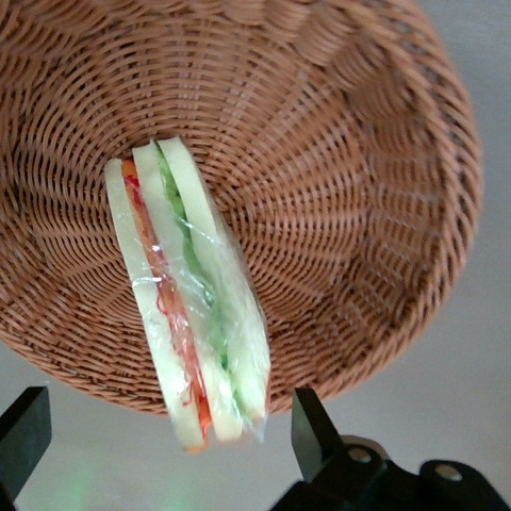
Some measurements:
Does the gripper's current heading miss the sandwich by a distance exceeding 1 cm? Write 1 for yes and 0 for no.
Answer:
1
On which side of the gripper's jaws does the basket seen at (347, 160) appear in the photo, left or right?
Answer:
Right.
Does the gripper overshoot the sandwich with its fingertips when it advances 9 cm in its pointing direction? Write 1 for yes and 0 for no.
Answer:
1
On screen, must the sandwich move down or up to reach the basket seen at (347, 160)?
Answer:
Up.
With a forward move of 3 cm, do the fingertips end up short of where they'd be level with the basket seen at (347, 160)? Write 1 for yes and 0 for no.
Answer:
1
